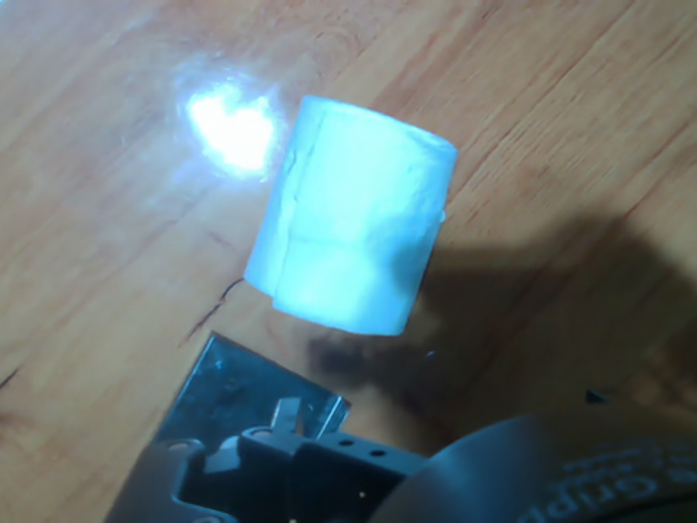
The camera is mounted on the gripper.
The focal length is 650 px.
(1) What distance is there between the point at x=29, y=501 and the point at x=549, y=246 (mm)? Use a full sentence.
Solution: The vector from the point at x=29, y=501 to the point at x=549, y=246 has a length of 377 mm.
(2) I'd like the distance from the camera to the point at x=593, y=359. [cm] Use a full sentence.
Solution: The point at x=593, y=359 sits 44.2 cm from the camera.
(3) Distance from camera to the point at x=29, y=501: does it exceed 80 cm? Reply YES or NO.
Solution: NO.
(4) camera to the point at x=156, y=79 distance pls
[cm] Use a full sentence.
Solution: The z-distance from the camera to the point at x=156, y=79 is 40.1 cm.
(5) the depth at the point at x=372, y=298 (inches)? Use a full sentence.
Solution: The point at x=372, y=298 sits 13.2 in from the camera.
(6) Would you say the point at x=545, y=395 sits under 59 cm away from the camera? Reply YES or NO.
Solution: YES.
